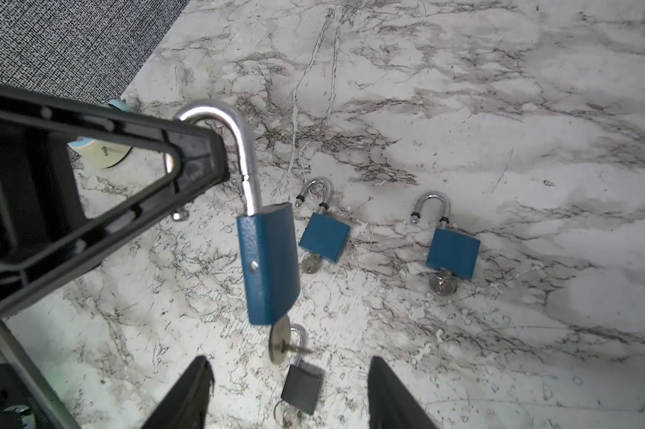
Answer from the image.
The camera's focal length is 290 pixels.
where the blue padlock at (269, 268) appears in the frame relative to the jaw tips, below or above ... above
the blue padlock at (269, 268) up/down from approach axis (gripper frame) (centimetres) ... 2.9 up
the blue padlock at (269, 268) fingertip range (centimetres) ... 3.3
